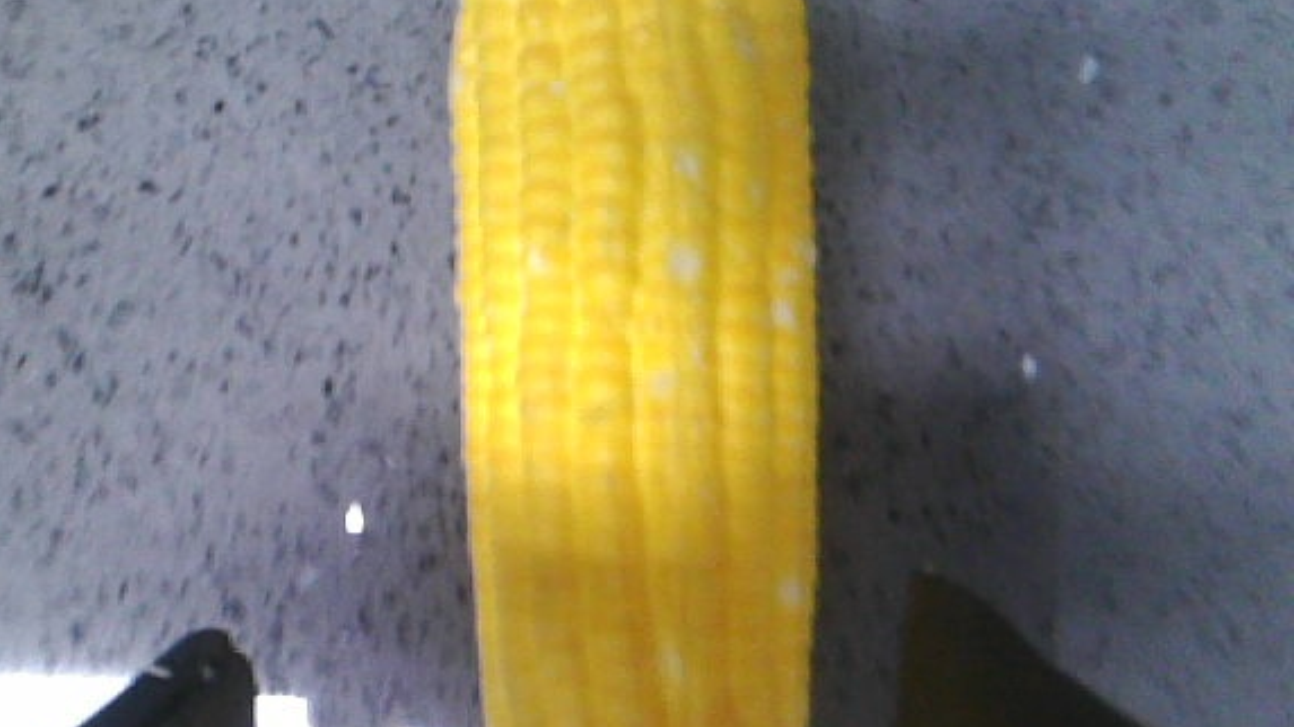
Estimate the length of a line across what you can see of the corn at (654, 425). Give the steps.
Physical size: about 4.7 cm
Endpoints: (465, 431), (813, 420)
Size in the image = sqrt((813 - 465)^2 + (431 - 420)^2) = 348 px
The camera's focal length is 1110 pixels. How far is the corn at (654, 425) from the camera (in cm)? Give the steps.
Distance from the camera = focal length * physical size / size in the image = 1110 * 4.7 / 348 = 15.0 cm
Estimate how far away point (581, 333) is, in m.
0.14
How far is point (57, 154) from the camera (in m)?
0.18
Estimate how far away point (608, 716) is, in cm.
14.1
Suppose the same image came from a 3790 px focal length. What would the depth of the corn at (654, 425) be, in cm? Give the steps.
Distance from the camera = focal length * physical size / size in the image = 3790 * 4.7 / 348 = 51.2 cm
